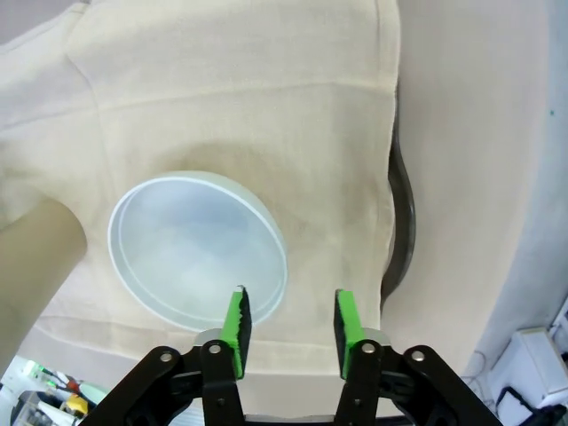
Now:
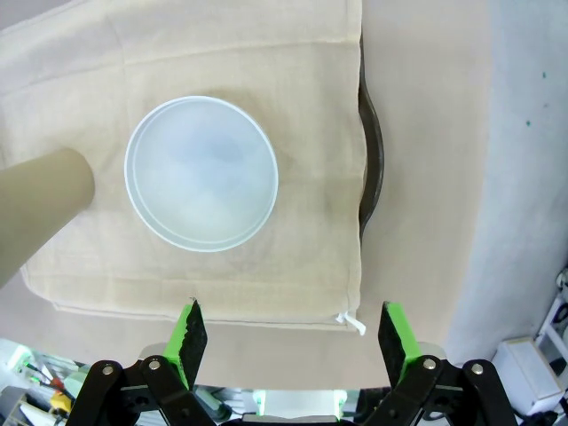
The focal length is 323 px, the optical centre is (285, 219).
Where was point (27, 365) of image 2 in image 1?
[43, 370]
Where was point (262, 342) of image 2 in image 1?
[274, 382]
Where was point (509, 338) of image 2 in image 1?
[524, 328]
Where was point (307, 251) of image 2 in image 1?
[322, 312]
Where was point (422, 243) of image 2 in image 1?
[446, 300]
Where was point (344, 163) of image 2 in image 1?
[367, 227]
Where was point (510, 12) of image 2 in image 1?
out of view
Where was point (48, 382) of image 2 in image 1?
[64, 385]
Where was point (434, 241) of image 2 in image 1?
[460, 298]
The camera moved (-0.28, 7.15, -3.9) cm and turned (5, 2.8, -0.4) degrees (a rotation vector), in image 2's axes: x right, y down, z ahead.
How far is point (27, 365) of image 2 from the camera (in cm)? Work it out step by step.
Match in image 1: (43, 370)
Lens distortion: too large to triangulate
Depth: about 61.5 cm
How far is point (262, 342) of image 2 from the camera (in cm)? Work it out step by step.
Match in image 1: (274, 382)
Lens distortion: too large to triangulate
Depth: about 35.4 cm
